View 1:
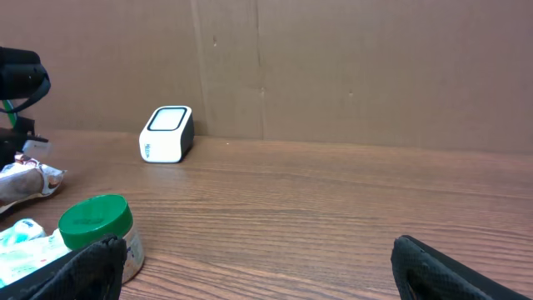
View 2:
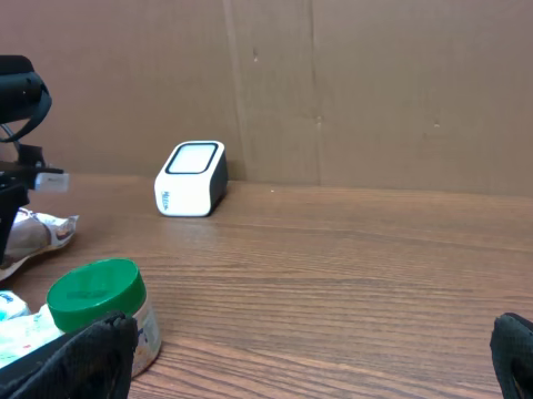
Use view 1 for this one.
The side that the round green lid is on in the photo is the left.
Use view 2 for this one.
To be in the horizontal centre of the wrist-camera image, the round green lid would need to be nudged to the right.
